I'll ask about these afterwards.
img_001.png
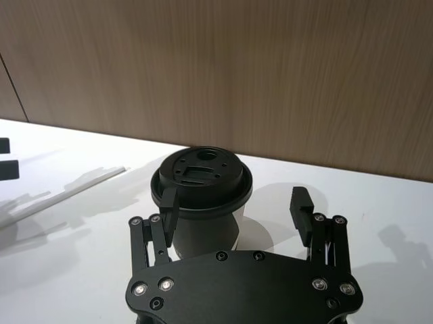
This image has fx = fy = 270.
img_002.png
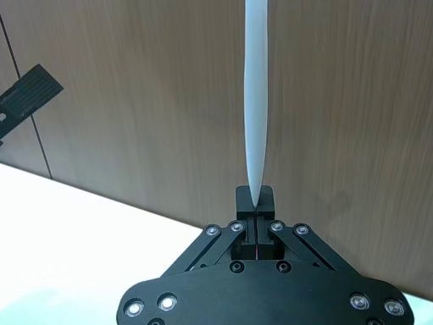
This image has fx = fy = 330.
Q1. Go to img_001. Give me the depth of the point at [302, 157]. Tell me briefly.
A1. 429 mm.

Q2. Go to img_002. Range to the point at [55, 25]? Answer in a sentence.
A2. I'd say 462 mm.

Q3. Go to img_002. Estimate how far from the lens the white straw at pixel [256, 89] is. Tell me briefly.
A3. Close to 148 mm.

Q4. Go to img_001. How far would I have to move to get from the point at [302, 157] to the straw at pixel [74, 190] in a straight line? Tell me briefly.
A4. About 359 mm apart.

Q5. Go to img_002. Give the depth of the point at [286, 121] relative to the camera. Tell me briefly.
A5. Maybe 355 mm.

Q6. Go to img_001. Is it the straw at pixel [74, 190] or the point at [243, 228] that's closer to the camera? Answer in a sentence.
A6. The nearer one is the point at [243, 228].

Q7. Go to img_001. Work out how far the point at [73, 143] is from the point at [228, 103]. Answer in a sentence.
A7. They're about 319 mm apart.

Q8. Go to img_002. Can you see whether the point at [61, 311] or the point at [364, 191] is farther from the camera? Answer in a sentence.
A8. It would be the point at [61, 311].

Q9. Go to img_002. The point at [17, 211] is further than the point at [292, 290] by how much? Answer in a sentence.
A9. The gap is 458 mm.

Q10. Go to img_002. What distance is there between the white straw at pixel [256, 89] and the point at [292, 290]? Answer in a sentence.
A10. It's about 85 mm.

